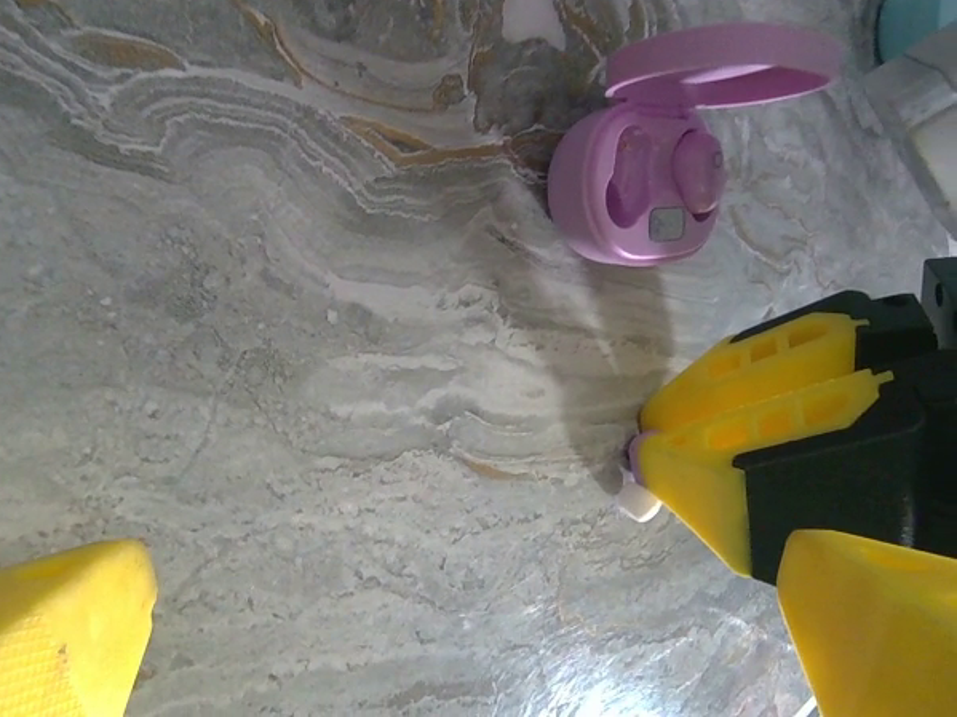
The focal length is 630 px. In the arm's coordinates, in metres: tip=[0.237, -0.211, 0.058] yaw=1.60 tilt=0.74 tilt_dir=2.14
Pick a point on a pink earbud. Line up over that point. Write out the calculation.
Pink earbud: pixel (698, 173)
Spot straight below the gripper: (321, 487)
Offset right in the image: about 0.096 m
Offset up in the image: about 0.069 m
Image right, in the arm's axes = (cos(yaw), sin(yaw)) = (cos(1.60), sin(1.60)) = (-0.029, 1.000)
Image up, in the arm's axes = (-sin(yaw), cos(yaw)) = (-1.000, -0.029)
Move = offset right * image right + offset up * image up = 0.096 * (-0.029, 1.000) + 0.069 * (-1.000, -0.029) = (-0.072, 0.094) m
Target = tip + move = (0.237, -0.211) + (-0.072, 0.094) = (0.165, -0.117) m
Length of the move = sqrt((-0.072)^2 + 0.094^2) = 0.118 m
Lined up already (within 0.02 m)? 0.118 >= 0.02, so no
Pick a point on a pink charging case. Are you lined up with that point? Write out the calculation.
Pink charging case: pixel (635, 173)
Spot straight below the gripper: (321, 487)
Offset right in the image: about 0.076 m
Offset up in the image: about 0.069 m
Image right, in the arm's axes = (cos(yaw), sin(yaw)) = (cos(1.60), sin(1.60)) = (-0.029, 1.000)
Image up, in the arm's axes = (-sin(yaw), cos(yaw)) = (-1.000, -0.029)
Move = offset right * image right + offset up * image up = 0.076 * (-0.029, 1.000) + 0.069 * (-1.000, -0.029) = (-0.071, 0.074) m
Target = tip + move = (0.237, -0.211) + (-0.071, 0.074) = (0.166, -0.137) m
Length of the move = sqrt((-0.071)^2 + 0.074^2) = 0.103 m
Lined up (within 0.02 m)? 0.103 >= 0.02, so no
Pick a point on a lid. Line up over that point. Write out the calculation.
Lid: pixel (730, 63)
Spot straight below the gripper: (321, 487)
Offset right in the image: about 0.063 m
Offset up in the image: about 0.084 m
Image right, in the arm's axes = (cos(yaw), sin(yaw)) = (cos(1.60), sin(1.60)) = (-0.029, 1.000)
Image up, in the arm's axes = (-sin(yaw), cos(yaw)) = (-1.000, -0.029)
Move = offset right * image right + offset up * image up = 0.063 * (-0.029, 1.000) + 0.084 * (-1.000, -0.029) = (-0.086, 0.061) m
Target = tip + move = (0.237, -0.211) + (-0.086, 0.061) = (0.151, -0.150) m
Length of the move = sqrt((-0.086)^2 + 0.061^2) = 0.105 m
Lined up already (within 0.02 m)? 0.105 >= 0.02, so no
